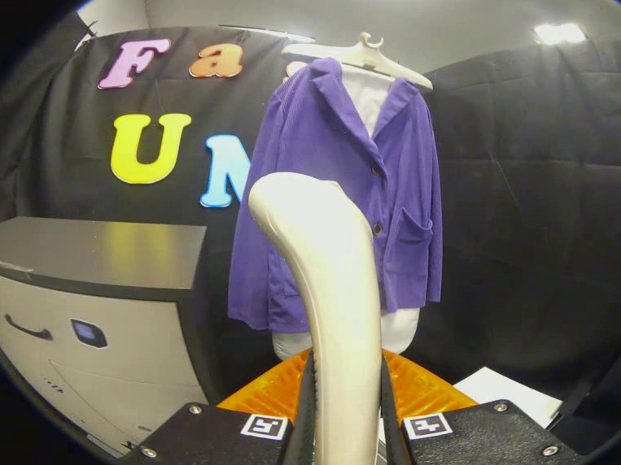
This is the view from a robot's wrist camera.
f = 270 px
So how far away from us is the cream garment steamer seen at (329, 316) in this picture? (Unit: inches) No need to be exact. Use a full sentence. The estimated depth of the cream garment steamer seen at (329, 316) from the camera is 4 inches.
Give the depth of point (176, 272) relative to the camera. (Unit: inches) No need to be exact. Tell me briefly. The distance between the lens and point (176, 272) is 10 inches.
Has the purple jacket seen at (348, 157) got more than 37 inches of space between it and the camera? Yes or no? no
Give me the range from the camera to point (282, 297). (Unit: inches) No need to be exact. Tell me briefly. The camera sees point (282, 297) at a depth of 18 inches.
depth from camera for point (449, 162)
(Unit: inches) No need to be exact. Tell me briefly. The camera's distance to point (449, 162) comes out to 35 inches.
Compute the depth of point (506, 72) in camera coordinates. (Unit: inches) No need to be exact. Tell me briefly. Point (506, 72) is at a depth of 24 inches.
